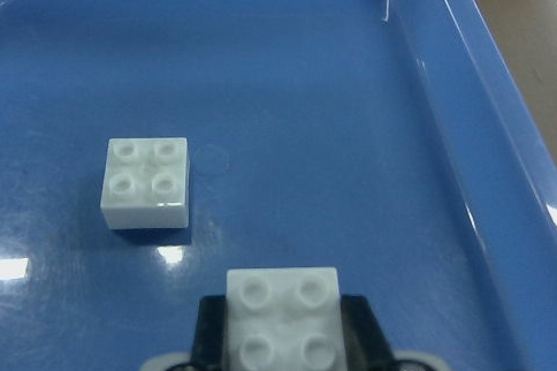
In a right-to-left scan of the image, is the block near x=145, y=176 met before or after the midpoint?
After.

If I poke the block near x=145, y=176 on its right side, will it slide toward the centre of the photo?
No.

